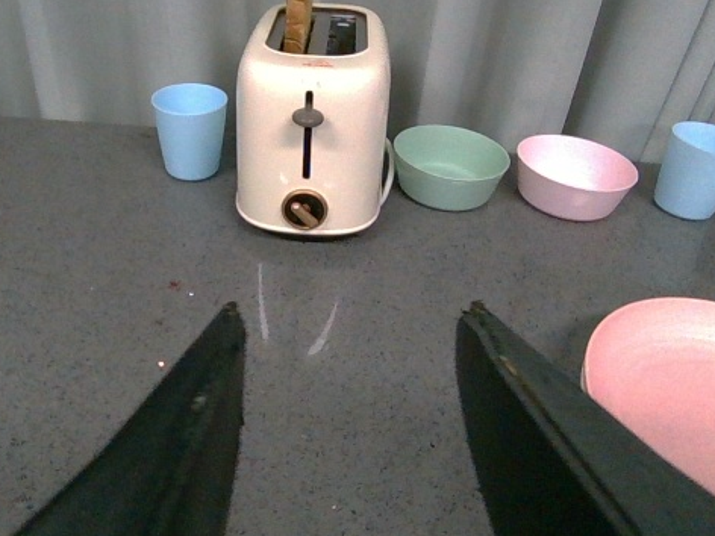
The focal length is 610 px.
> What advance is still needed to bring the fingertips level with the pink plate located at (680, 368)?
About 23.3 centimetres.
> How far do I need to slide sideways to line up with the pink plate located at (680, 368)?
About 27.1 centimetres right, I think.
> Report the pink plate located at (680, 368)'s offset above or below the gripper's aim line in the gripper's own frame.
Estimate: 25.3 centimetres down.
